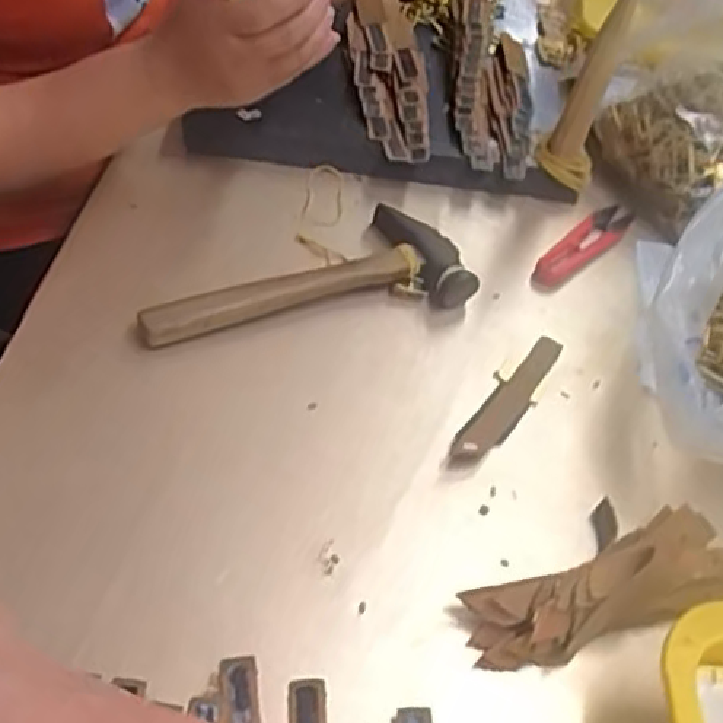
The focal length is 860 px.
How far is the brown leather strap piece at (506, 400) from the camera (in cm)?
52.9
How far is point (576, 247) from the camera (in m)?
0.626
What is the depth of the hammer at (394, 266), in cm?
57.0
